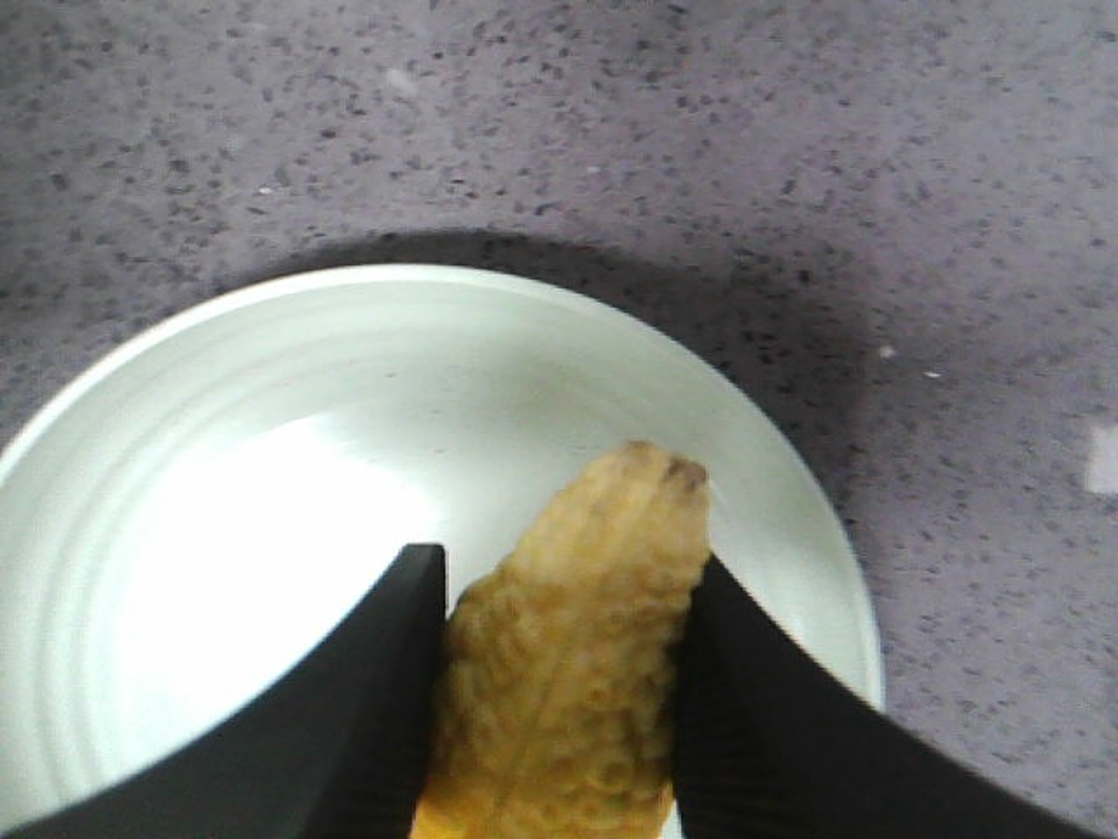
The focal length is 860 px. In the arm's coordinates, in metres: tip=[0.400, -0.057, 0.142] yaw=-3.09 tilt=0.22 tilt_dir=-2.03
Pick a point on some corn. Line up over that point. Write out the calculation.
Corn: pixel (552, 721)
Going straight down, the gripper lands at: (551, 617)
Gap right in the image ≈ -0.004 m
Gap up in the image ≈ 0.003 m
Image right, in the arm's axes = (cos(yaw), sin(yaw)) = (cos(-3.09), sin(-3.09)) = (-0.999, -0.052)
Image up, in the arm's axes = (-sin(yaw), cos(yaw)) = (0.052, -0.999)
Move = gap right · image right + gap up · image up = -0.004 · (-0.999, -0.052) + 0.003 · (0.052, -0.999) = (0.004, -0.003) m
Goal = tip + move = (0.400, -0.057) + (0.004, -0.003) = (0.404, -0.060) m
Length of the move = √(0.004² + (-0.003)²) = 0.005 m
Lined up already (within 0.02 m)? 0.005 < 0.02, so yes
